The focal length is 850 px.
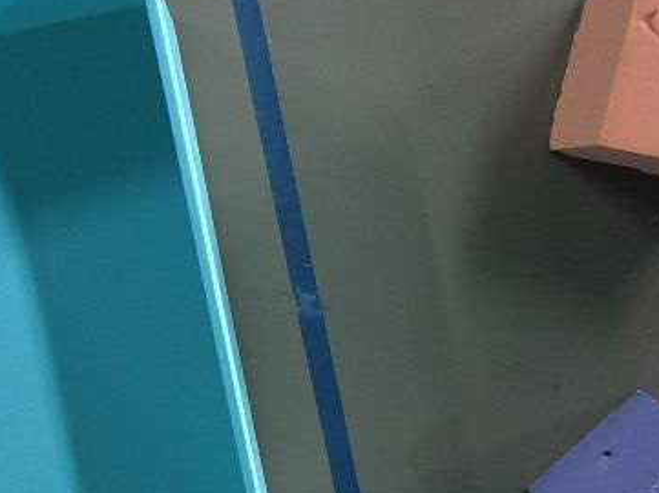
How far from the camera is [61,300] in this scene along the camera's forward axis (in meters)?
0.33

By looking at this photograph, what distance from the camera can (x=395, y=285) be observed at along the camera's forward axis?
33.8 centimetres

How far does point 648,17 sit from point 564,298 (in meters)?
0.11

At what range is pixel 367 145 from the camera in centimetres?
33.2

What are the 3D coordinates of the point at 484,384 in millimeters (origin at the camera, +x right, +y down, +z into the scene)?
(61, 55, 343)

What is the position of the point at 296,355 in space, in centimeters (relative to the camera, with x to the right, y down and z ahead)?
(-1.3, 4.3, 33.9)

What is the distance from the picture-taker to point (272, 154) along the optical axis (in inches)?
13.04

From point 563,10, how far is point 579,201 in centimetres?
7.3

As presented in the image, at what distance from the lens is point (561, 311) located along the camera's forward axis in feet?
1.12

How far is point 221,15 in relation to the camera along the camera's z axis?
0.33 metres

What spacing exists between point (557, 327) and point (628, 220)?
0.163 feet

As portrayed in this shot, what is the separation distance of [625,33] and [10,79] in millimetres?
222

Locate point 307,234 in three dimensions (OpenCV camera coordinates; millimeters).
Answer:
(-9, -5, 335)

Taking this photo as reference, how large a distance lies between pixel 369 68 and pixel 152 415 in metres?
0.16

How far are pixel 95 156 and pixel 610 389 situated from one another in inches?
8.76

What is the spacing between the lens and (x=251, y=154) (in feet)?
1.08

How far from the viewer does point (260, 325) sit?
1.107 ft

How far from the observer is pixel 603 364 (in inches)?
13.55
